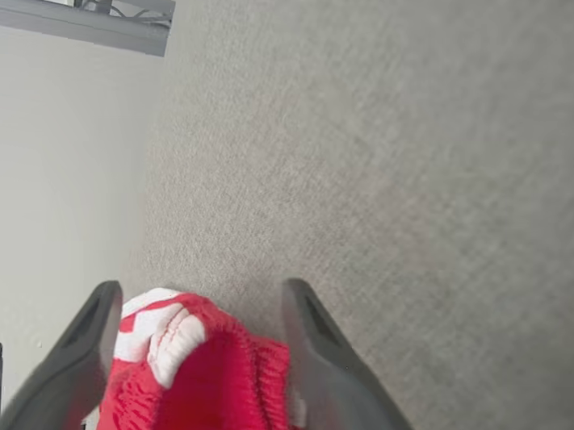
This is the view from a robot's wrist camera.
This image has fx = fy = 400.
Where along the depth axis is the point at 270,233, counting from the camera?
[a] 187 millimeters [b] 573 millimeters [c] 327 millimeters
[a]
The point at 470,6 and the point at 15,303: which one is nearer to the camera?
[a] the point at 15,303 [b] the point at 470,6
[b]
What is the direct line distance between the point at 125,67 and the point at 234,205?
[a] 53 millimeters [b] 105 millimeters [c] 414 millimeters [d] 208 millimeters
[c]
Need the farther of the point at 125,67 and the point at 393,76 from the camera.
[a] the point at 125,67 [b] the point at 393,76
[a]
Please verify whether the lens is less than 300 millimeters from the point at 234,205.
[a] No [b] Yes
[b]
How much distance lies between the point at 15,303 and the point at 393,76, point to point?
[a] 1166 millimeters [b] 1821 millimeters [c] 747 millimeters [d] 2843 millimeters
[c]
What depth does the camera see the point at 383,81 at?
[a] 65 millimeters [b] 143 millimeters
[b]
